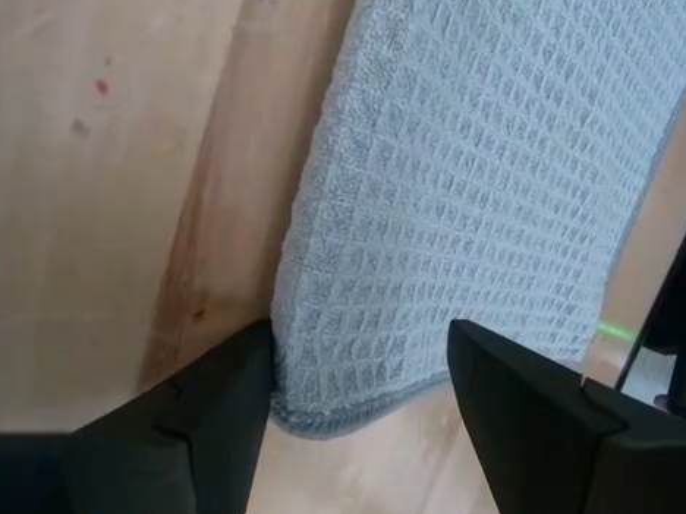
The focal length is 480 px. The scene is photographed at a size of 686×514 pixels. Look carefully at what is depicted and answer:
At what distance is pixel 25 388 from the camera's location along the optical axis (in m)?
0.07

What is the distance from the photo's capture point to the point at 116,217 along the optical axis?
2.78 inches

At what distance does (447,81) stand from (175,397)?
93mm

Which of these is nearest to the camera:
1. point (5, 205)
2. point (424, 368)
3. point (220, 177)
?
point (5, 205)

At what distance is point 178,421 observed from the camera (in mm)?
61

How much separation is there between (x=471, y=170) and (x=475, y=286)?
1.57 inches

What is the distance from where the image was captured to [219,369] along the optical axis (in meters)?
0.08

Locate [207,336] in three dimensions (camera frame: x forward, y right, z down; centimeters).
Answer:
(9.2, -2.7, 1.6)

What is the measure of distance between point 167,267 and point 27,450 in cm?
4.8

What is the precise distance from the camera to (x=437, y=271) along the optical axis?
0.450 ft

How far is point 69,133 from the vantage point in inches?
2.47

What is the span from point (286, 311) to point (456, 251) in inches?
2.42

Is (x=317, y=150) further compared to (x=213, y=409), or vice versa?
(x=317, y=150)

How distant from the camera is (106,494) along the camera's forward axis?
3.9cm

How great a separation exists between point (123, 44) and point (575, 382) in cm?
8.4

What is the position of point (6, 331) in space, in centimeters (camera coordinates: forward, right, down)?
(6.6, -4.9, 1.1)

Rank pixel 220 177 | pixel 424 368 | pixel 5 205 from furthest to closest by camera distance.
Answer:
pixel 424 368
pixel 220 177
pixel 5 205

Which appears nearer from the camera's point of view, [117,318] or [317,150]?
[117,318]

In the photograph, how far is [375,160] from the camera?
0.11m

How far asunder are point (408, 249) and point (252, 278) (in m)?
0.05

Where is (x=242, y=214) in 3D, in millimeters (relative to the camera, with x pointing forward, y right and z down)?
(88, -19, -8)

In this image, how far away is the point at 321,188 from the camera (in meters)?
0.10

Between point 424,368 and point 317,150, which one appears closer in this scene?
point 317,150
